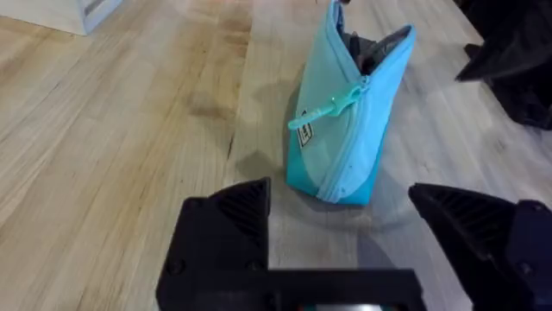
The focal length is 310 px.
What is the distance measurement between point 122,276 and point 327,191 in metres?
0.157

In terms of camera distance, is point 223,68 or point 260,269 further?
point 223,68

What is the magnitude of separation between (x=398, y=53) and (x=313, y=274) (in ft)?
0.850

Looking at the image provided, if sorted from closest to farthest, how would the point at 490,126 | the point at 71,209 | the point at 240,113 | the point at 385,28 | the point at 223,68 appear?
the point at 71,209, the point at 240,113, the point at 223,68, the point at 490,126, the point at 385,28

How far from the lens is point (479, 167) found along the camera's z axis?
1.178 ft

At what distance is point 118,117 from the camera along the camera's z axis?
290 millimetres

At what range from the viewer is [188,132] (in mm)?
297

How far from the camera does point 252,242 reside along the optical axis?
111 mm

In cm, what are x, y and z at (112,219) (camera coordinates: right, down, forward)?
(-11.7, 4.4, 22.8)

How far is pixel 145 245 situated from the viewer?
0.221m

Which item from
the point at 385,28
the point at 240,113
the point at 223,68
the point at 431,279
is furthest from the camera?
the point at 385,28

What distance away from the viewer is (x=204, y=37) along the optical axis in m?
0.406

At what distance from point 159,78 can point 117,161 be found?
117 mm

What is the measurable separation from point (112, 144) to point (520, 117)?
0.514 metres

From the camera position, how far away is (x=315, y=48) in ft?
0.967

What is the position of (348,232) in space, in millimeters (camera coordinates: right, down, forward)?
(63, 62, 264)

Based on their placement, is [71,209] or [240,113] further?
[240,113]

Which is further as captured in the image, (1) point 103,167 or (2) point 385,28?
(2) point 385,28

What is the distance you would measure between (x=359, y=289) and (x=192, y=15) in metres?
0.441

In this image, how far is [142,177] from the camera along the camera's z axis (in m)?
0.255

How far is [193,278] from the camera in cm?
9.7

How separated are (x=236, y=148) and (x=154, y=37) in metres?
0.195

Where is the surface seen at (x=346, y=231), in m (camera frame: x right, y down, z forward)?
(0.061, 0.061, 0.265)
